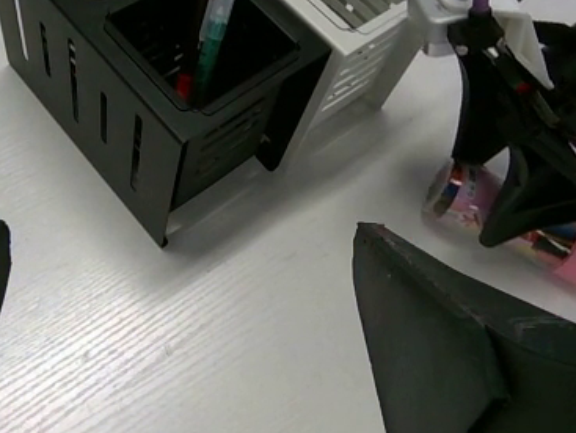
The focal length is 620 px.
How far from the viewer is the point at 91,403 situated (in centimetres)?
34.6

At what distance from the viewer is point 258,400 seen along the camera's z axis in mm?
372

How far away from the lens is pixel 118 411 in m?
0.35

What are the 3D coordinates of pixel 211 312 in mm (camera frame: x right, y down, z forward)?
(-49, 60, 388)

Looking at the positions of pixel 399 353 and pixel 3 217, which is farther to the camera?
pixel 3 217

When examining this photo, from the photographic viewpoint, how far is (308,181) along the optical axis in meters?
0.45

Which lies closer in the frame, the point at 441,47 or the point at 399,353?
the point at 399,353

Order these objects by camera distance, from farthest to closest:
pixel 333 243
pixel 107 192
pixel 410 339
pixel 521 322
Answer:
pixel 333 243
pixel 107 192
pixel 410 339
pixel 521 322

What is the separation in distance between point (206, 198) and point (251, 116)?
0.09m

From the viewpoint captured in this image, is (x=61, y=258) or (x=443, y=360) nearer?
(x=443, y=360)

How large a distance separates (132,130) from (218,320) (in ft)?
0.44

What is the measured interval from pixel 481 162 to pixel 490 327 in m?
0.38

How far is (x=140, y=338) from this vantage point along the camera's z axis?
37.0 centimetres

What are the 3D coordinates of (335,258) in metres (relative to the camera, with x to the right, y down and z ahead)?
(0.030, 0.027, 0.428)

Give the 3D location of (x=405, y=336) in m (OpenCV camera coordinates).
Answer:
(0.021, 0.021, 0.116)

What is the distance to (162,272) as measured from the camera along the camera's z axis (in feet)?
1.28

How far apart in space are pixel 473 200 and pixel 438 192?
0.02 meters

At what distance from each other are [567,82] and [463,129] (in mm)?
85

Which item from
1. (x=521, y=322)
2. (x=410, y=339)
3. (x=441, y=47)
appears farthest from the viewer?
(x=441, y=47)

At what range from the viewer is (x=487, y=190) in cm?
43.2

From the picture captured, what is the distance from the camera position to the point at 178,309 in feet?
1.26

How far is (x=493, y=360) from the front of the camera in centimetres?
8.4

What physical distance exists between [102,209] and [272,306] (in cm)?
12.8
